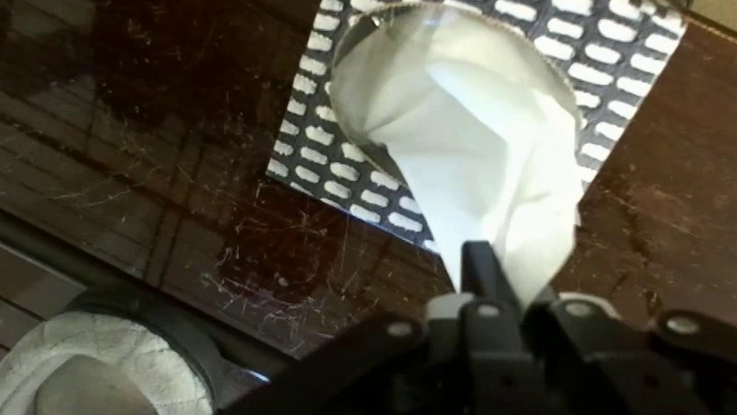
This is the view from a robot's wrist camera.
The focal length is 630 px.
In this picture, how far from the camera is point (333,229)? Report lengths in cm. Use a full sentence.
From where the picture was taken, point (333,229) is about 41 centimetres away.
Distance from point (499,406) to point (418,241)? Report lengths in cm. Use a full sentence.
Measured point to point, point (418,241) and point (499,406) are 16 centimetres apart.
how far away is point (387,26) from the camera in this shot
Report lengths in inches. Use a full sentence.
Point (387,26) sits 9 inches from the camera.
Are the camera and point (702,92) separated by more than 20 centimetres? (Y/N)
Y.
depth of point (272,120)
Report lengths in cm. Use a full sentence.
From where the picture was taken, point (272,120) is about 39 centimetres away.
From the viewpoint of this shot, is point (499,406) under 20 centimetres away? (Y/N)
Y.
